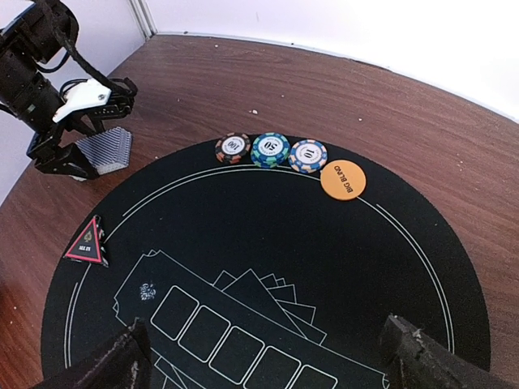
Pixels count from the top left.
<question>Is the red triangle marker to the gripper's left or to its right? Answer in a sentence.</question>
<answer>Aligning the TCP with the red triangle marker requires a shift to the left.</answer>
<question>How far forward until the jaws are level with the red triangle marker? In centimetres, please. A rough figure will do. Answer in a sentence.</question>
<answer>The along-axis distance from the fingertips to the red triangle marker works out to 15 centimetres.</answer>
